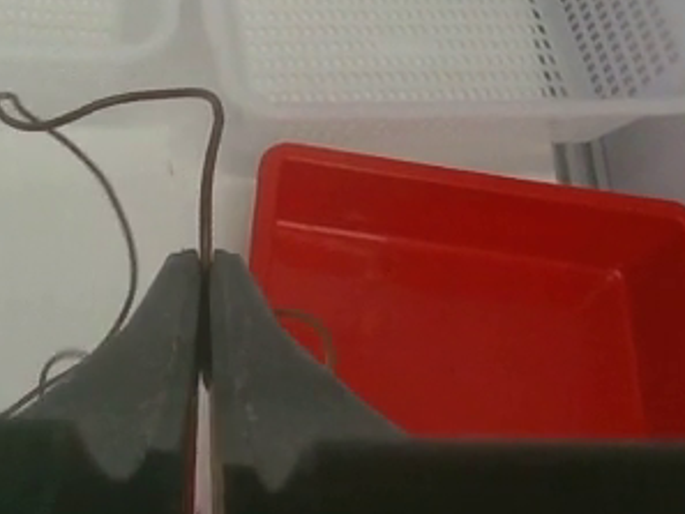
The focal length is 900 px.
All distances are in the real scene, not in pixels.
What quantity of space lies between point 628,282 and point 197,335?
62.1 cm

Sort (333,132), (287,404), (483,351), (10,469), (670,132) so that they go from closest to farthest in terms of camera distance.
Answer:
(10,469) < (287,404) < (333,132) < (483,351) < (670,132)

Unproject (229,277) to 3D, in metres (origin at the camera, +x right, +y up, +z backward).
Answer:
(-0.016, -0.003, -0.127)

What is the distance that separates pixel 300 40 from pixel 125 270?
244mm

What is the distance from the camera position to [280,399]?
0.283 ft

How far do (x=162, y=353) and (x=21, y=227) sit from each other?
54.6cm

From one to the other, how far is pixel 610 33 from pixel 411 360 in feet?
1.067

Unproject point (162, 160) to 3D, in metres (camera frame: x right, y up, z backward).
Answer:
(-0.132, 0.073, -0.653)

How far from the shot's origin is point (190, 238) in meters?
0.629

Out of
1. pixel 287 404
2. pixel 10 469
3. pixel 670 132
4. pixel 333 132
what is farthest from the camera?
pixel 670 132

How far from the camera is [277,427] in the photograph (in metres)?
0.079

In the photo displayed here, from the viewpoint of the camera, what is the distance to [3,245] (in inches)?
23.38

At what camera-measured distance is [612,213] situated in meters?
0.626

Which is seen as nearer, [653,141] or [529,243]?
[529,243]

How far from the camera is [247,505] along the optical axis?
0.045 meters

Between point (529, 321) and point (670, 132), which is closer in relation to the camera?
point (529, 321)

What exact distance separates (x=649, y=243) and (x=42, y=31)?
0.474 m

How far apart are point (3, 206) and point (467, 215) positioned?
1.053 ft

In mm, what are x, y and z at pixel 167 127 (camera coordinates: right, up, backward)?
(-131, 99, -666)

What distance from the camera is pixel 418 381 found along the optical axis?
617mm

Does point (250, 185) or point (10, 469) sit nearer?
point (10, 469)

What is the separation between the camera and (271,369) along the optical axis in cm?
9.4

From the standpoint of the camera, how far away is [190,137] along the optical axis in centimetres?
66.7
